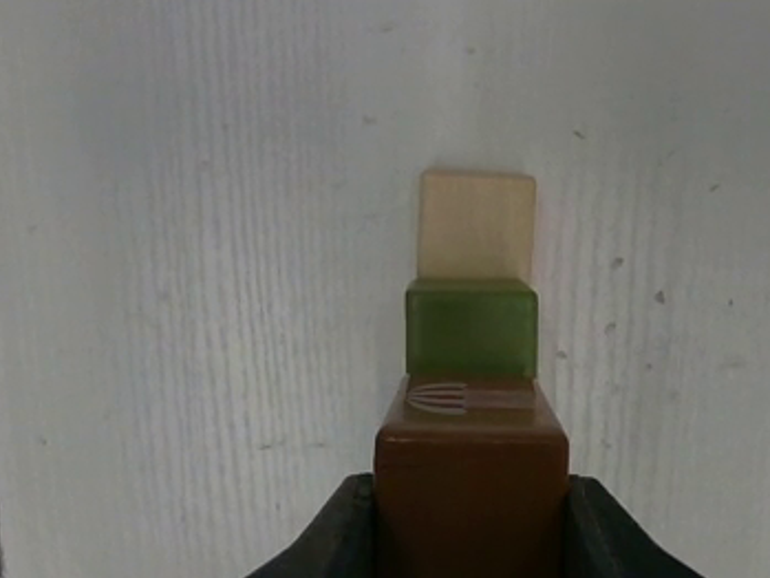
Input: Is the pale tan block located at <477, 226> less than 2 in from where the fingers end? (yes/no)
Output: no
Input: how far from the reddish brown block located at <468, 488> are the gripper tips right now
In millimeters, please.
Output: 18 mm
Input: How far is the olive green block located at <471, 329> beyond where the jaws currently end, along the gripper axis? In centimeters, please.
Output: 4.6 cm
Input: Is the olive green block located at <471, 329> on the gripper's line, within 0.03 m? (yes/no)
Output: yes
